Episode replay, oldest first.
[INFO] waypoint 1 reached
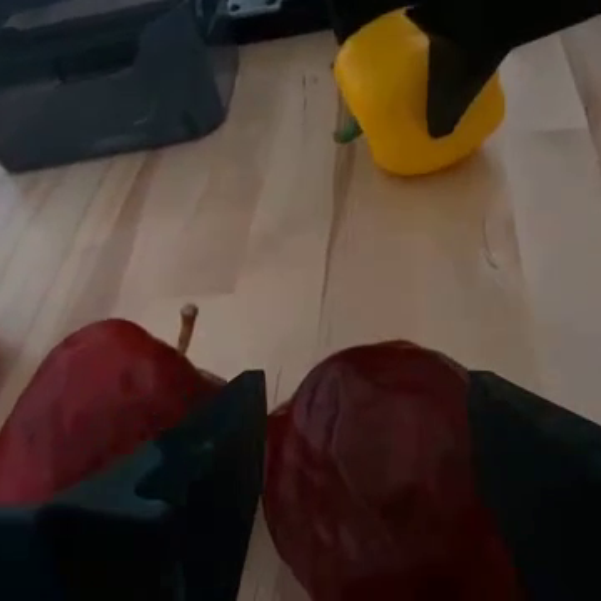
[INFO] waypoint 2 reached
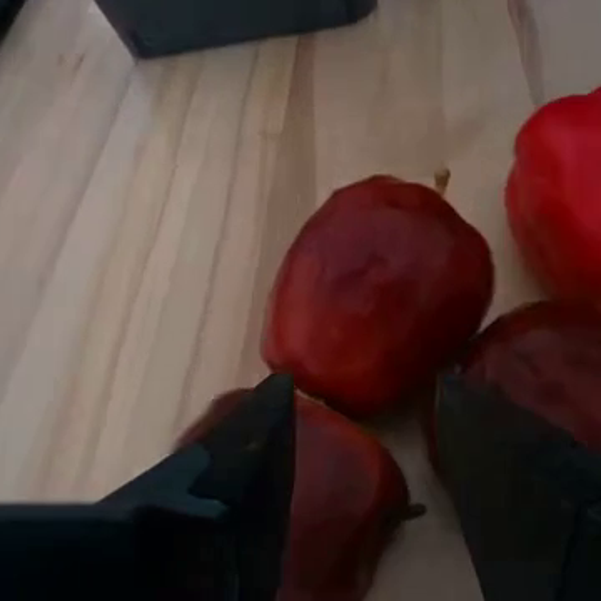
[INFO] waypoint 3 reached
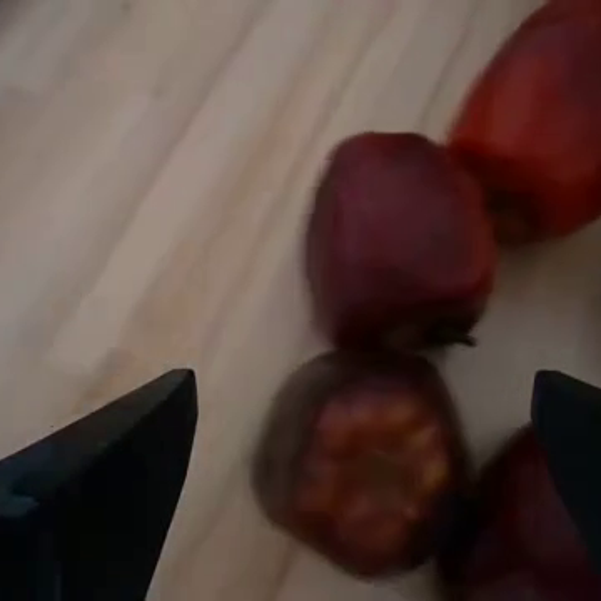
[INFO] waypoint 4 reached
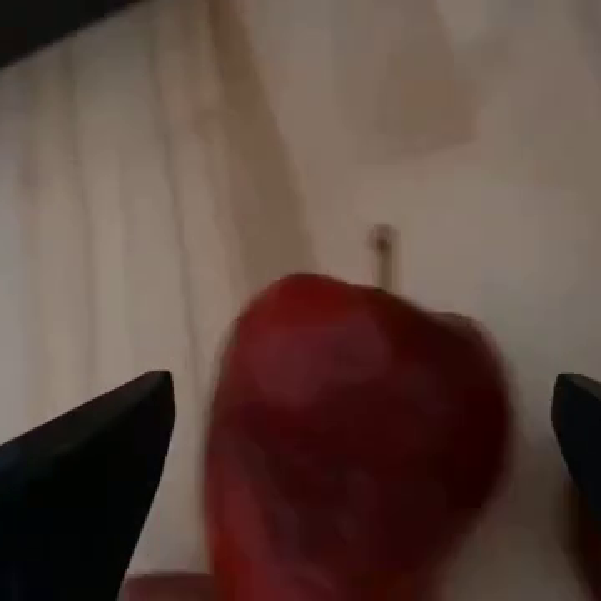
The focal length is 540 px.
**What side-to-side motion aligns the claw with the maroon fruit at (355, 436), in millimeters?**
left 4 millimeters

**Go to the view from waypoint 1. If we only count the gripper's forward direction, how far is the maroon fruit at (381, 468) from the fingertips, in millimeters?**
13 millimeters

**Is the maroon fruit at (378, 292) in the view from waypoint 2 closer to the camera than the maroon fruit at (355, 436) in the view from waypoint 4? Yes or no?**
no

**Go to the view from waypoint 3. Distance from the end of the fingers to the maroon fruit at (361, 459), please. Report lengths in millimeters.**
27 millimeters

